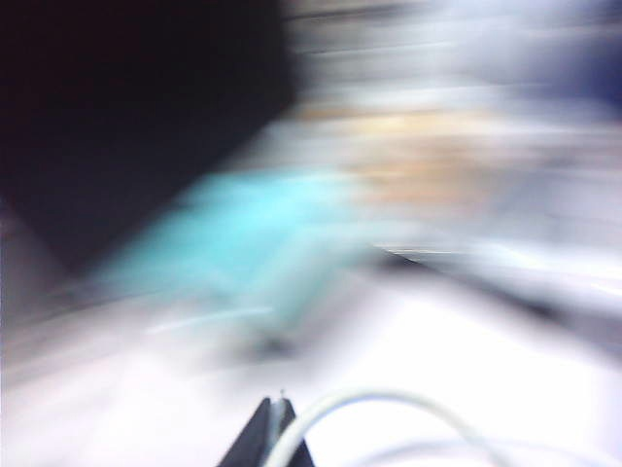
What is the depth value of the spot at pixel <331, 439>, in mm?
460 mm
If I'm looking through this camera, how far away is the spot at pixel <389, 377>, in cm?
51.1 cm
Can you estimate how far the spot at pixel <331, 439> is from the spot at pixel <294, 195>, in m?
0.306 m
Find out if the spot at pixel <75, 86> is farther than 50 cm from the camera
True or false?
false
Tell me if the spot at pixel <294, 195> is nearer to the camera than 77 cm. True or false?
true
